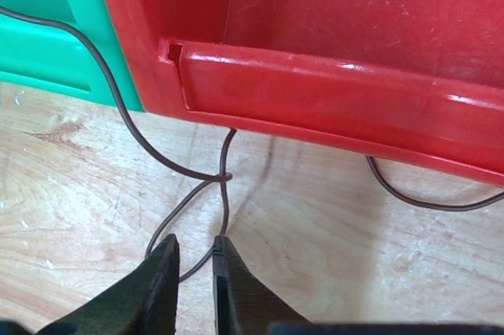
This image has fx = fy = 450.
> I need the approach-axis distance from the fingertips to the red bin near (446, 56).
1.5 inches more.
> Is the red bin located at the right of the gripper, in this picture? Reply YES or NO.
YES
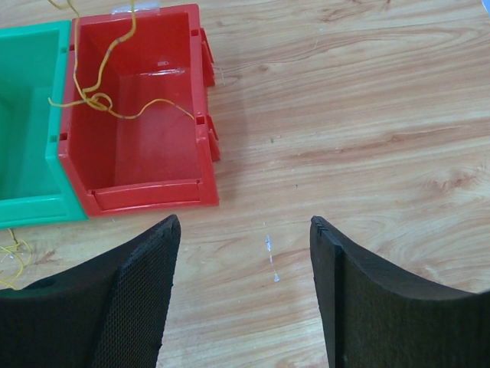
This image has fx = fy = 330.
> I need the approach-axis distance from the fingertips to the green bin near (3, 184).
5.3 inches more.
> Is the red bin near (136, 162) located at the right of the gripper, in this picture? Reply YES or NO.
NO
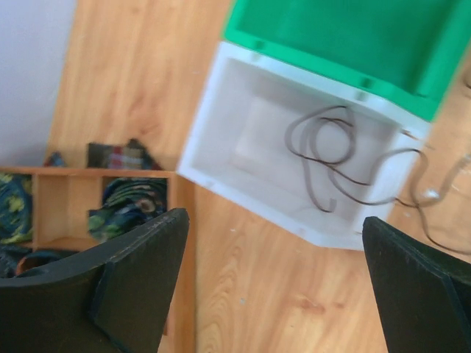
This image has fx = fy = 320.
> I need the approach-axis distance from the fingertips to the white bin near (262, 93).
7.9 inches more.
> Is the white bin located at the right of the gripper, in this picture? Reply YES or NO.
NO
